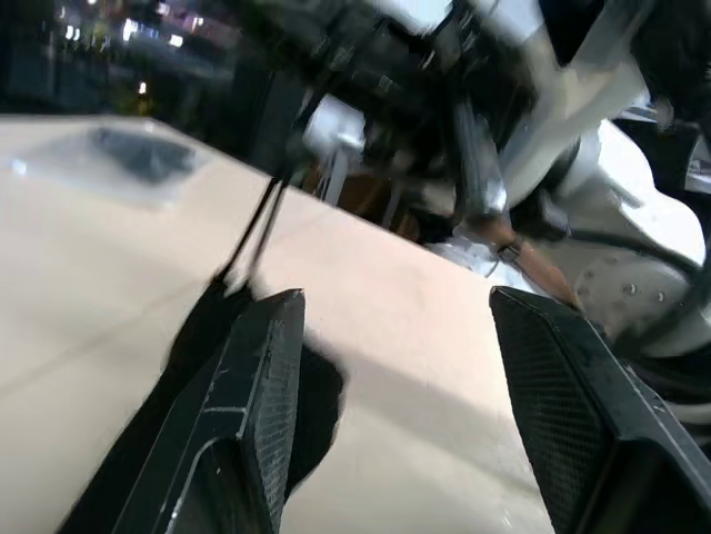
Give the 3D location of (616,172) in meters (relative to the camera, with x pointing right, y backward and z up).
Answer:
(0.111, -0.184, 0.040)

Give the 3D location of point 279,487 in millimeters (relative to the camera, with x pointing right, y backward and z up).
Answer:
(-12, -72, -36)

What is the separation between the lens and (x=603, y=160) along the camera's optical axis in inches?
7.14

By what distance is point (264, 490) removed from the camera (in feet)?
0.210

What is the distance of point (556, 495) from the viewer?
7.0 centimetres

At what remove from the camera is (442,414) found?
0.366 m

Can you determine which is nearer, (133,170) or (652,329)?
(652,329)

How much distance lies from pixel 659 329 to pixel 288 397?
0.190 meters

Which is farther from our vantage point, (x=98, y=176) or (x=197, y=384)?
(x=98, y=176)

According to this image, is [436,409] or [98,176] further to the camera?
[98,176]

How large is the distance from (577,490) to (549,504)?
11 mm

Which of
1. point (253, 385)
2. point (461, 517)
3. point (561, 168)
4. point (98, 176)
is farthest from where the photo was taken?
point (98, 176)

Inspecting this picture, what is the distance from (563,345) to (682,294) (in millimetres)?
165

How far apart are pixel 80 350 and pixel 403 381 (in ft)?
0.824

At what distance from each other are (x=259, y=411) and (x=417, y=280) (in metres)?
0.549

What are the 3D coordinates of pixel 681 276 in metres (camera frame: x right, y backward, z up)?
(0.144, -0.191, -0.004)

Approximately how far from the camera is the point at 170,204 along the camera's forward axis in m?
0.526

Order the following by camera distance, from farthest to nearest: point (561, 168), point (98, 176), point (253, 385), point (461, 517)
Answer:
1. point (98, 176)
2. point (461, 517)
3. point (561, 168)
4. point (253, 385)

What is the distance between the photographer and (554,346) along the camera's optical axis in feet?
0.232

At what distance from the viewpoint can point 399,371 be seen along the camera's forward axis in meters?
0.399

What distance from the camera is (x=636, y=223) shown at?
0.193m

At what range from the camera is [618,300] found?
205 mm

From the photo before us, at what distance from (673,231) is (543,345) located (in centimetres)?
16.1
